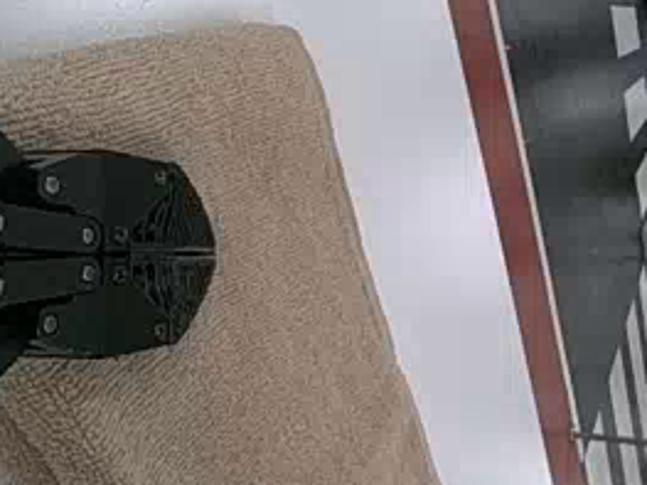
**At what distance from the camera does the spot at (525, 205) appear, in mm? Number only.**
3003

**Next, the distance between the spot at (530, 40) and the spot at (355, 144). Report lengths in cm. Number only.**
344.7

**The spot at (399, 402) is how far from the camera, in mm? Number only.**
322

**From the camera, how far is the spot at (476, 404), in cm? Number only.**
39.8

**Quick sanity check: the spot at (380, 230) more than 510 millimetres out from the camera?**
No.

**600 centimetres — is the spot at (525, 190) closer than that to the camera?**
Yes.

